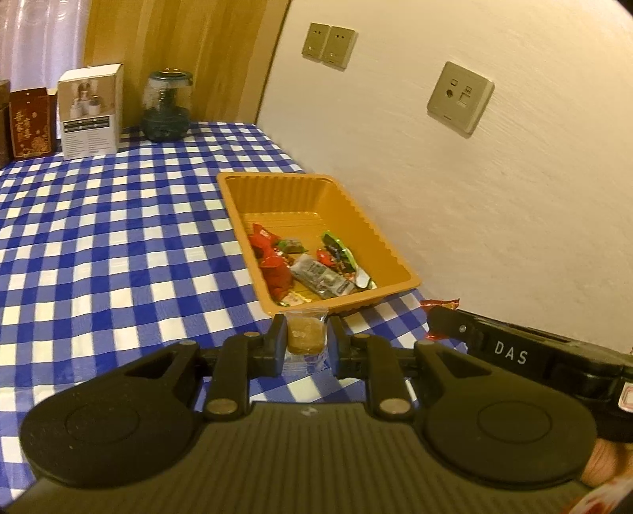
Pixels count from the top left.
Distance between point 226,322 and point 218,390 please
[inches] roughly 10.4 in
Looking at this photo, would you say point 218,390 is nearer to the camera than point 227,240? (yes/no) yes
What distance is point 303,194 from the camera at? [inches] roughly 19.9 in
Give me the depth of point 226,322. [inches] roughly 12.4 in
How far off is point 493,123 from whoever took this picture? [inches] roughly 11.8 in
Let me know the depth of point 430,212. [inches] roughly 16.3 in
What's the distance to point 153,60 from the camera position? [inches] roughly 20.6 in
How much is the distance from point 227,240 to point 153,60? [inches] roughly 20.2 in
